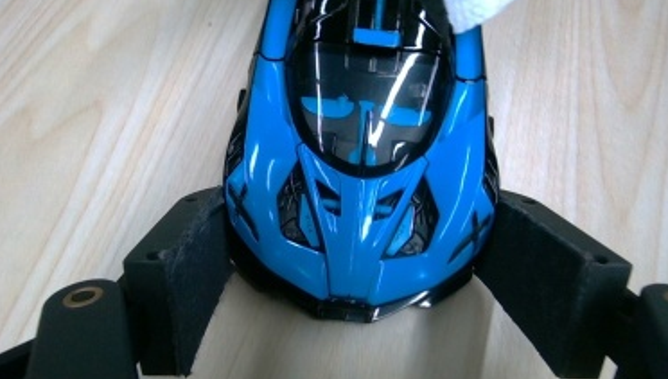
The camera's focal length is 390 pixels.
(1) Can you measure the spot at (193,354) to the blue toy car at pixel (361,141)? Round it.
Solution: 2 inches
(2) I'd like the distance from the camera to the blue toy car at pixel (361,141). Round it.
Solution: 3 inches
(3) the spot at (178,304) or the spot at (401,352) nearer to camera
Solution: The spot at (178,304)
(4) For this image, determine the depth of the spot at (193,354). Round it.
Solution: 3 inches
